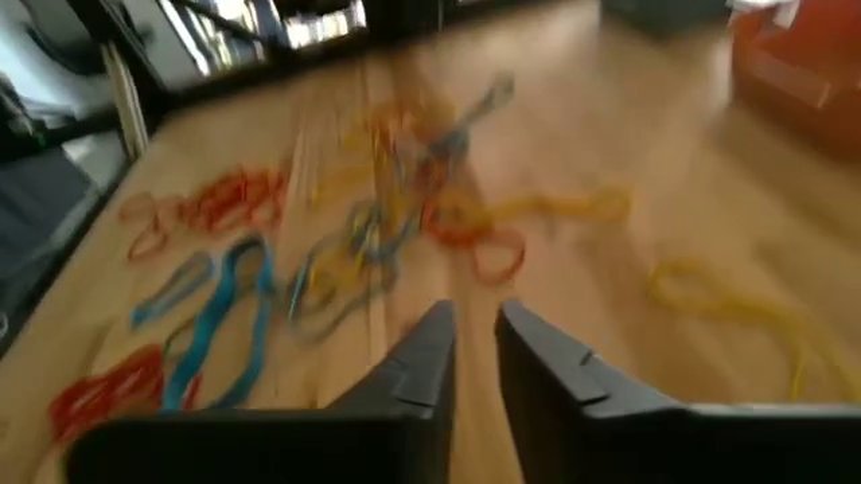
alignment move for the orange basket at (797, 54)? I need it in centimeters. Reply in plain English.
Approximately 29 cm to the right and 8 cm up.
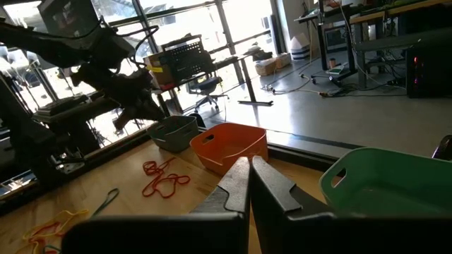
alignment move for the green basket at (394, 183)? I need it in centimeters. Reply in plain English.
Approximately 19 cm to the right and 10 cm down.
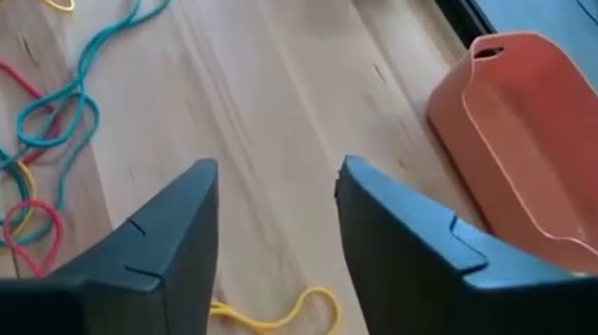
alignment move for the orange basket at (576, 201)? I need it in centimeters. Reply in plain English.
Approximately 23 cm to the right and 13 cm down.
